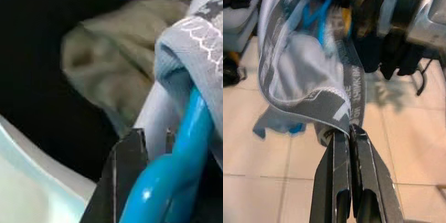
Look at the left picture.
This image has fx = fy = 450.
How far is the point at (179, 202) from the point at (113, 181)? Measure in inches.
0.5 in.
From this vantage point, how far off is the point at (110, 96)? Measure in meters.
0.996 m.
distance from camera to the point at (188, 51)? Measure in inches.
3.4 in.
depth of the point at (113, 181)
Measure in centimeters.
8.1 cm.
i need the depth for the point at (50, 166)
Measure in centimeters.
79.2 cm.
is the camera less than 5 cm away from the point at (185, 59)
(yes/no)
No.
